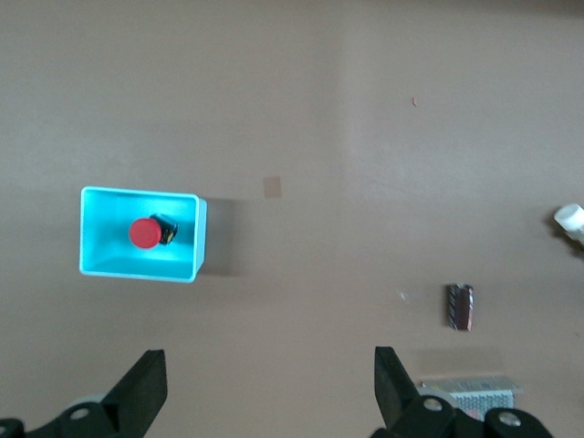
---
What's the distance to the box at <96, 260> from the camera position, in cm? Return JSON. {"value_cm": 45.8}
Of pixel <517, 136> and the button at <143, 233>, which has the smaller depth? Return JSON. {"value": "button at <143, 233>"}
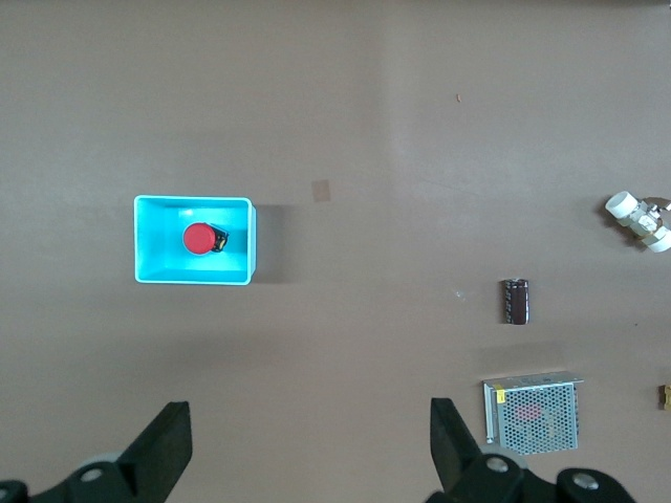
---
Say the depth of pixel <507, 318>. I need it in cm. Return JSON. {"value_cm": 58.7}
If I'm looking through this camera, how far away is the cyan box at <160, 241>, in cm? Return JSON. {"value_cm": 55.3}
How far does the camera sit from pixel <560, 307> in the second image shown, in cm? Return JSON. {"value_cm": 58.7}
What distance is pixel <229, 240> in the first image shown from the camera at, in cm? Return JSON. {"value_cm": 50.4}
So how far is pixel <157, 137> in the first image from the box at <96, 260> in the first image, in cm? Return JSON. {"value_cm": 18.4}
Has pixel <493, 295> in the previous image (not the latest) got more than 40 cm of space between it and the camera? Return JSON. {"value": true}
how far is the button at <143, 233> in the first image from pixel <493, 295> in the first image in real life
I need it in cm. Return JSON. {"value_cm": 48.9}
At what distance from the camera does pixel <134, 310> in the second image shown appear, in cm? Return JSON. {"value_cm": 57.6}
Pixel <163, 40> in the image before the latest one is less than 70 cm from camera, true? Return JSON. {"value": true}
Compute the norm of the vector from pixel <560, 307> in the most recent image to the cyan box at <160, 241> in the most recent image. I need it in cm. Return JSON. {"value_cm": 57.5}
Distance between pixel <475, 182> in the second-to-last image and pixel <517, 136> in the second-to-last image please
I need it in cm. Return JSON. {"value_cm": 8.6}
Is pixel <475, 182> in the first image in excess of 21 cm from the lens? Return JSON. {"value": true}
